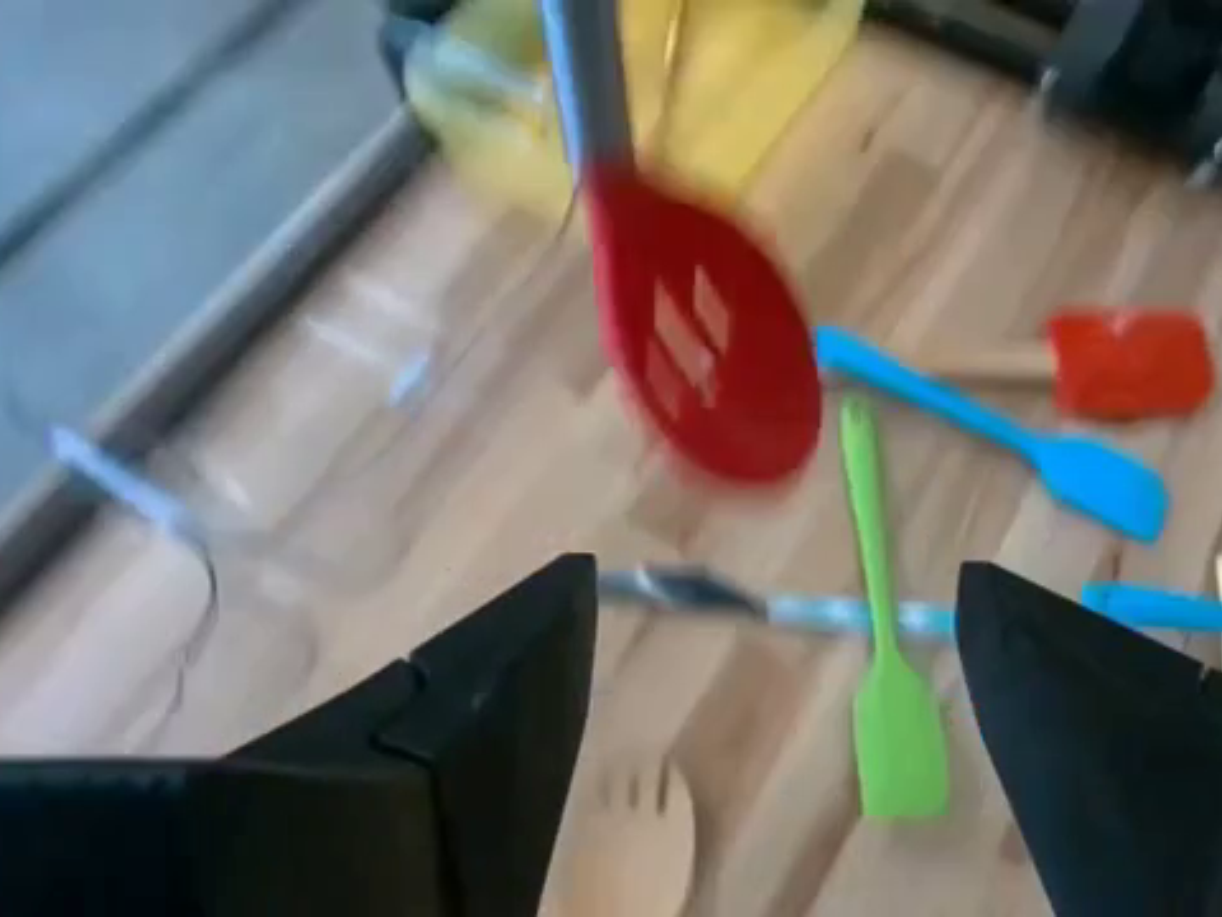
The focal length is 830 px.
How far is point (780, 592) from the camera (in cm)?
40.5
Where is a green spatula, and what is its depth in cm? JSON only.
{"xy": [902, 752], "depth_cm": 35.9}
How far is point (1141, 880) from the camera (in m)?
0.069
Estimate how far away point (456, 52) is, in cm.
46.2
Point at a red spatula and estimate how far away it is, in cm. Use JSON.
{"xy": [1121, 357], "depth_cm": 44.3}
